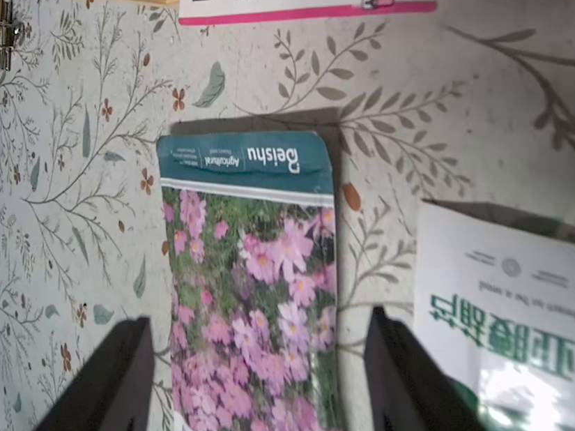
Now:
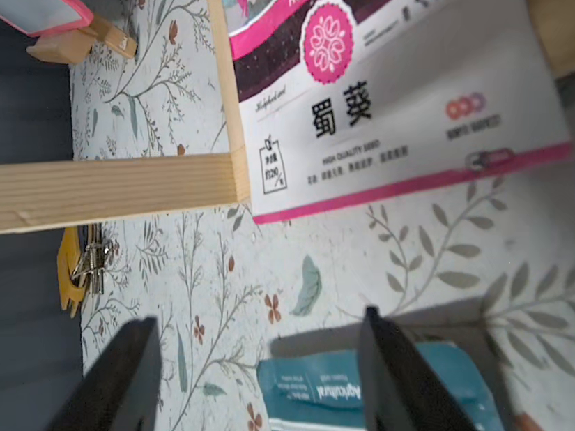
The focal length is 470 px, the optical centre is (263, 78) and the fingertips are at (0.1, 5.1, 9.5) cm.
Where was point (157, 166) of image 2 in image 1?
out of view
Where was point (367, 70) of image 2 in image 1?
out of view
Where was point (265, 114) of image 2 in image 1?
out of view
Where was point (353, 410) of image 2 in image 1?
[230, 174]
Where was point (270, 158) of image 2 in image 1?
out of view
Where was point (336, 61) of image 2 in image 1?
out of view
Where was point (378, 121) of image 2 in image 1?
out of view
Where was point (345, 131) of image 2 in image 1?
out of view
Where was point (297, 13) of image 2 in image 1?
out of view
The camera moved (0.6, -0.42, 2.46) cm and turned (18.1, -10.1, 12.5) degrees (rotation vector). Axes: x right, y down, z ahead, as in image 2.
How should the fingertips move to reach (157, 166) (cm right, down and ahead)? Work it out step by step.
Same point in image 1: out of view, so can't triangulate
Depth by eye ≈ 17.7 cm
Right of the camera ≈ -4.0 cm
Down from the camera ≈ 3.1 cm
Offset = (right, down, depth) - fingertips = (-4.0, 3.1, 17.7) - (0.1, 5.1, 9.5) = (-4.1, -2.0, 8.2) cm
Would the fingertips close on that exact spot? no
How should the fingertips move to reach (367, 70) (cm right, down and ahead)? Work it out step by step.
Same point in image 1: out of view, so can't triangulate
Depth by eye ≈ 13.1 cm
Right of the camera = (x - centre x) · depth / focal length = (367 - 263) · 13.1 / 470 = 2.9 cm
Down from the camera = (y - centre y) · depth / focal length = (70 - 78) · 13.1 / 470 = -0.2 cm
Offset = (right, down, depth) - fingertips = (2.9, -0.2, 13.1) - (0.1, 5.1, 9.5) = (2.8, -5.3, 3.6) cm
Would the fingertips close on that exact spot? no
